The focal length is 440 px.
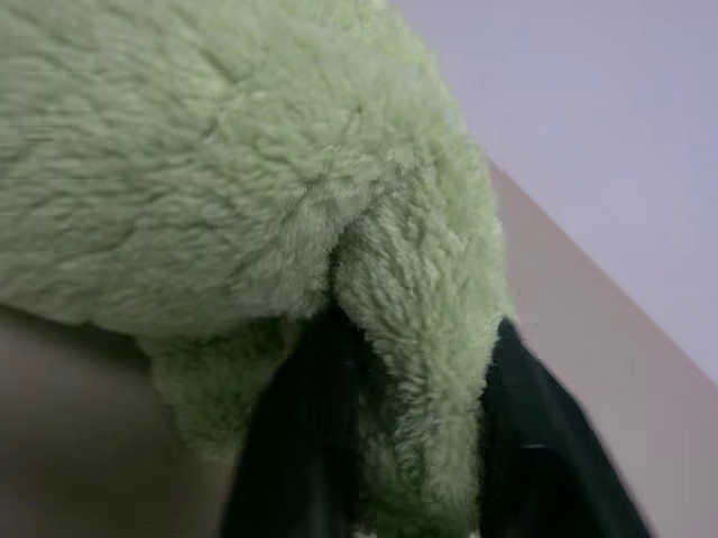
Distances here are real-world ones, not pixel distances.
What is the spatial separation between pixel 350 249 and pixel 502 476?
3.9cm

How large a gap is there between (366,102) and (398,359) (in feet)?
0.12

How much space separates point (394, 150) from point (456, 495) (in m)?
0.05

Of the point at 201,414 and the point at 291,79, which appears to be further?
the point at 201,414

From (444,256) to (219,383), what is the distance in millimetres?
51

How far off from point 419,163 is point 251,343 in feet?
0.15

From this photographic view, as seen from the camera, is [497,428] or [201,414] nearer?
[497,428]

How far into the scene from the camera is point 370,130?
60 millimetres

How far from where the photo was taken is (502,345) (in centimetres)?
6.9

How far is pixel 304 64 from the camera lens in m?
0.06

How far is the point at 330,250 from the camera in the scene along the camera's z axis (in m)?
0.07

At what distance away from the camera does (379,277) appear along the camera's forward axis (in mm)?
65

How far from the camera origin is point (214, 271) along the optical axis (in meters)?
0.06

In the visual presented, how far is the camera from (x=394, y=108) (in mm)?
62

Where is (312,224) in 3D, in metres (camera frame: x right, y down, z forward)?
(-0.007, -0.007, 0.063)

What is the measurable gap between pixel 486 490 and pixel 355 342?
0.095 feet

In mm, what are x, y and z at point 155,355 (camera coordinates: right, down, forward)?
(-41, 17, 88)

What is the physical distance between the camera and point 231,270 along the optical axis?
0.06 meters

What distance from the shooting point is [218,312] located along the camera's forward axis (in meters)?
0.07

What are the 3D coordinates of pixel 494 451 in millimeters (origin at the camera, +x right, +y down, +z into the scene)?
(19, 26, 63)

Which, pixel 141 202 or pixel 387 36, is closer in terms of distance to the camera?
pixel 141 202
